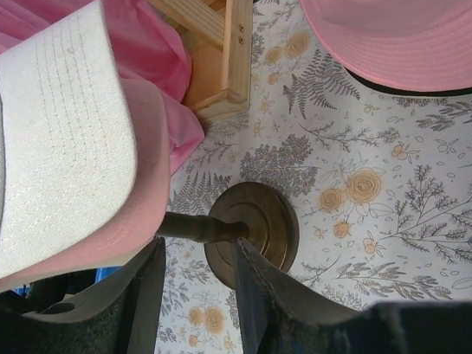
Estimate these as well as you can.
Q: Could you tell me how long the brim at x=71, y=157 is in the real world?
(A) 81 mm (B) 134 mm
A: B
